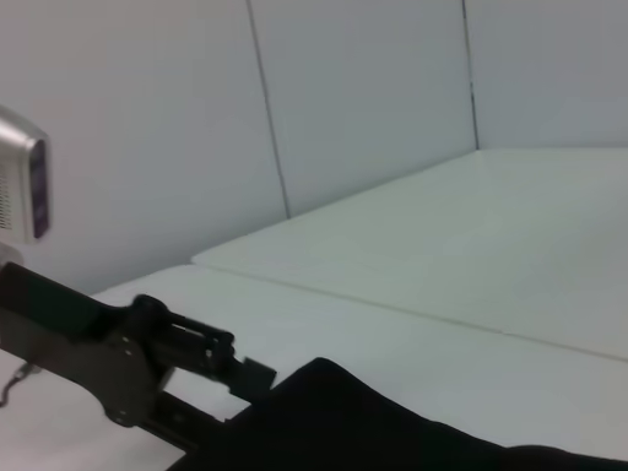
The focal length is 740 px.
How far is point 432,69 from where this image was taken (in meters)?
1.143

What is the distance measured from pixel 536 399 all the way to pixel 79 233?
0.595 metres

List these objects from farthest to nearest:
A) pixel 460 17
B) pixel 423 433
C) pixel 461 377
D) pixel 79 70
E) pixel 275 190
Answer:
pixel 460 17 > pixel 275 190 > pixel 79 70 > pixel 461 377 > pixel 423 433

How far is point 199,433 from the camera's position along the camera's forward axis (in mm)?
416

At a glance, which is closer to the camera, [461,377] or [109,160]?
[461,377]

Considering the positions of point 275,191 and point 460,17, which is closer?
point 275,191

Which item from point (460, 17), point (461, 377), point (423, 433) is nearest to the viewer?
point (423, 433)

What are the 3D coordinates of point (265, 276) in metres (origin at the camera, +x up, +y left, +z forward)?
(-0.043, 0.050, 0.776)

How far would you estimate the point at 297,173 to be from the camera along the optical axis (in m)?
1.024

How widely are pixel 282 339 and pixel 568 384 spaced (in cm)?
23.7

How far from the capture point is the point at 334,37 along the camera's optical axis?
1.027 m

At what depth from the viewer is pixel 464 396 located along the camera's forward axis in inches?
17.94

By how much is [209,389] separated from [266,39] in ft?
1.862

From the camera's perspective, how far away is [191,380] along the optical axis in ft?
1.810

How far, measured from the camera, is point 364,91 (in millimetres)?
1072

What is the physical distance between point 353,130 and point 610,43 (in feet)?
1.213

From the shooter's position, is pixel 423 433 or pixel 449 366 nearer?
pixel 423 433

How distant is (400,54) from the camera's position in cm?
110.0

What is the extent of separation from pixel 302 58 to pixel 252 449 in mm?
697

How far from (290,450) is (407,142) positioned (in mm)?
794

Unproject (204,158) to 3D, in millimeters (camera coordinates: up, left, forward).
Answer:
(96, 137, 942)

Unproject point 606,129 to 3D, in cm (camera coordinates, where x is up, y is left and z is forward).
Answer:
(15.2, -41.8, 104.9)

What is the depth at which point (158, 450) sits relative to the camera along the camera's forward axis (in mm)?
464
